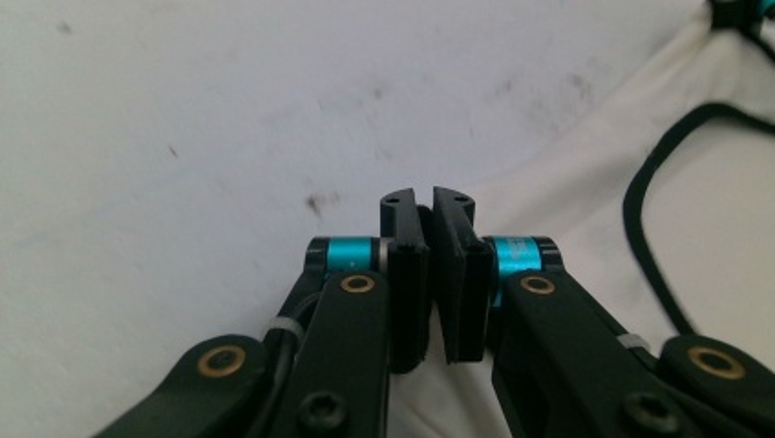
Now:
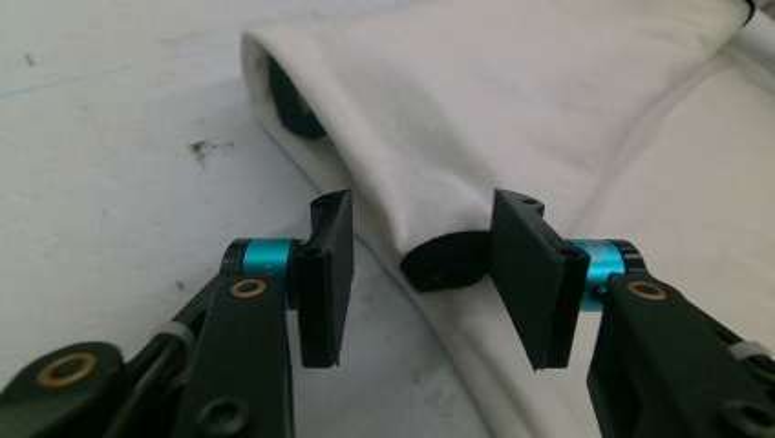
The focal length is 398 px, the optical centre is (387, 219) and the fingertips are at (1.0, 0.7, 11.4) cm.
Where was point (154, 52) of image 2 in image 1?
[259, 129]
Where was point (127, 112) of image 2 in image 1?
[250, 180]
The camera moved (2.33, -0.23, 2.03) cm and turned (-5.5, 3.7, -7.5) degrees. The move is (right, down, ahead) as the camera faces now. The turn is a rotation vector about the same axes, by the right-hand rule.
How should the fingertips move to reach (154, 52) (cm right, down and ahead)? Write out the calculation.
In image 1: (259, 129)
Lens distortion: small
Corrected for the turn = (259, 129) rotated by (5.5, -3.7, 7.5) degrees = (242, 67)
Disparity in x = 242 - 154 = 88 px
Pixels from centre = 242 - 387 = -145 px
Depth = (focal length * move right - pixels from centre * move ahead) / disparity = (398 * 2.33 - (-145) * 2.03) / 88 = (927.34 - (-294.35)) / 88 = 1221.69 / 88 = 13.9 cm
Right of the camera = (x - centre x) * depth / focal length = (154 - 387) * 13.9 / 398 = -8.1 cm
Down from the camera = (y - centre y) * depth / focal length = (52 - 219) * 13.9 / 398 = -5.8 cm
Offset = (right, down, depth) - fingertips = (-8.1, -5.8, 13.9) - (1.0, 0.7, 11.4) = (-9.1, -6.5, 2.5) cm
Between the fingers? no
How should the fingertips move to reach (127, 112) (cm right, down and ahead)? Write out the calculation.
In image 1: (250, 180)
Lens distortion: small
Corrected for the turn = (250, 180) rotated by (5.5, -3.7, 7.5) degrees = (227, 119)
Disparity in x = 227 - 127 = 100 px
Pixels from centre = 227 - 387 = -160 px
Depth = (focal length * move right - pixels from centre * move ahead) / disparity = (398 * 2.33 - (-160) * 2.03) / 100 = (927.34 - (-324.8)) / 100 = 1252.14 / 100 = 12.5 cm
Right of the camera = (x - centre x) * depth / focal length = (127 - 387) * 12.5 / 398 = -8.2 cm
Down from the camera = (y - centre y) * depth / focal length = (112 - 219) * 12.5 / 398 = -3.4 cm
Offset = (right, down, depth) - fingertips = (-8.2, -3.4, 12.5) - (1.0, 0.7, 11.4) = (-9.2, -4.1, 1.1) cm
Between the fingers? no
